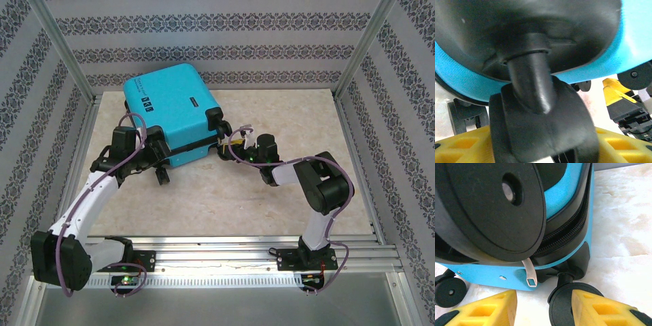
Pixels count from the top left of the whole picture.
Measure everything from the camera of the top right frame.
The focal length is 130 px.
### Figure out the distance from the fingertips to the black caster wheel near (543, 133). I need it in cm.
About 4.3 cm.

